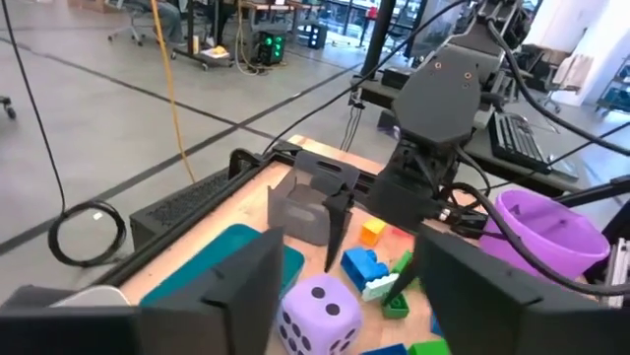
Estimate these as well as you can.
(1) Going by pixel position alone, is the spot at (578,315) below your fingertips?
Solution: Yes.
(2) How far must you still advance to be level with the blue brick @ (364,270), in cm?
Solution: Around 32.1 cm forward.
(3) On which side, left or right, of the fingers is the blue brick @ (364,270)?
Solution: Hmm, right.
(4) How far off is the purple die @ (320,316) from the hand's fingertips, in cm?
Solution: I'd put it at 28.4 cm.
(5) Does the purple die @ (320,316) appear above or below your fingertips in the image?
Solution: The purple die @ (320,316) appears below the fingertips in the image.
